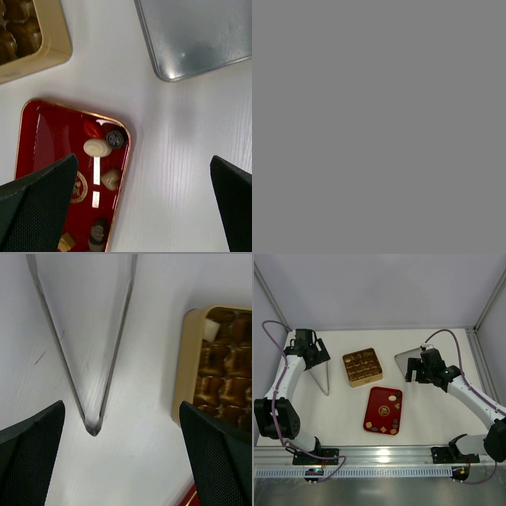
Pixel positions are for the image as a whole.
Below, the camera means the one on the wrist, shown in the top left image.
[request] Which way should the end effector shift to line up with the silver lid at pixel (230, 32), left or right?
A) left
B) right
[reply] B
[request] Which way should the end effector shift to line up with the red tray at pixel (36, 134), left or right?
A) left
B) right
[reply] A
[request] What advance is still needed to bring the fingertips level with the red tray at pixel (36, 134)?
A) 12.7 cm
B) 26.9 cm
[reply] A
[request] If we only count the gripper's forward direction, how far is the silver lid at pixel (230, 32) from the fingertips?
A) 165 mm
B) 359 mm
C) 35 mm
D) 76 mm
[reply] A
